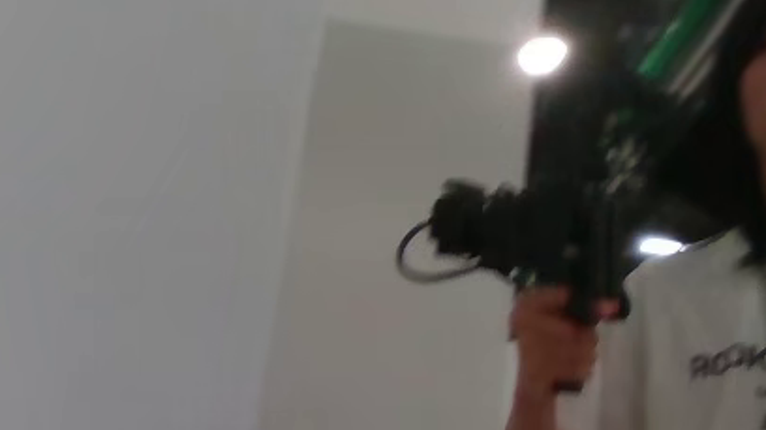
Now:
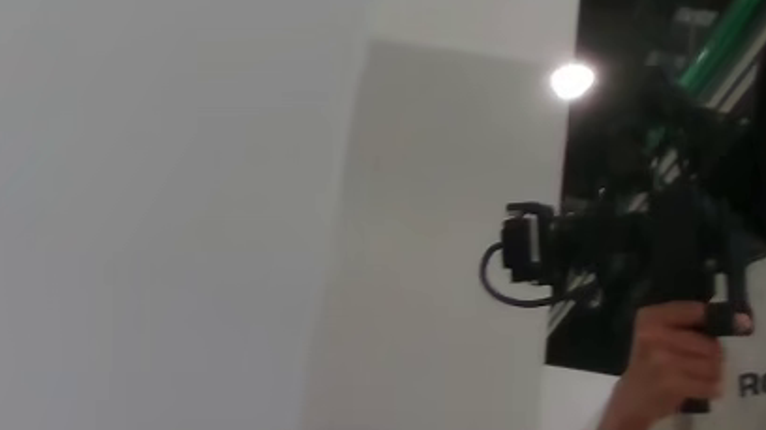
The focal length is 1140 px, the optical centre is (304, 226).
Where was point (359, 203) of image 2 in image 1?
[326, 184]
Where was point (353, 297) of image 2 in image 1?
[321, 278]
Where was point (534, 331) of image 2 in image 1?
[495, 305]
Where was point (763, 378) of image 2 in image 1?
[713, 360]
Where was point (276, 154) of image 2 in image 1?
[228, 149]
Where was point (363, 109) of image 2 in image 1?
[330, 90]
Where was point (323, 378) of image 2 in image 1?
[291, 358]
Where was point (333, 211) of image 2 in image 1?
[284, 205]
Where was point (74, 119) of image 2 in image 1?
[25, 115]
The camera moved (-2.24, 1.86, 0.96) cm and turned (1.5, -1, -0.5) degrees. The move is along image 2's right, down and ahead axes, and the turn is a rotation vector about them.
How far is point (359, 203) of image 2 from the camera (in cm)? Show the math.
In image 1: (326, 184)
Lens distortion: small
With the camera's turn undone = (326, 184) rotated by (-1.5, 1, 0.5) degrees = (346, 214)
Parallax in x = 346 - 359 = -13 px
Pixels from centre = 346 - 304 = 42 px
Depth = (focal length * move right - pixels from centre * move ahead) / parallax = (1140 * (-2.24) - 42 * 0.96) / (-13) = (-2553.6 - 40.32) / (-13) = -2593.92 / (-13) = 199.5 cm
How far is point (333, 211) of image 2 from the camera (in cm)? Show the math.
In image 1: (284, 205)
Lens distortion: small
With the camera's turn undone = (284, 205) rotated by (-1.5, 1, 0.5) degrees = (304, 235)
Parallax in x = 304 - 333 = -29 px
Pixels from centre = 304 - 304 = 0 px
Depth = (focal length * move right - pixels from centre * move ahead) / parallax = (1140 * (-2.24) - 0 * 0.96) / (-29) = (-2553.6 - 0) / (-29) = -2553.6 / (-29) = 88.1 cm
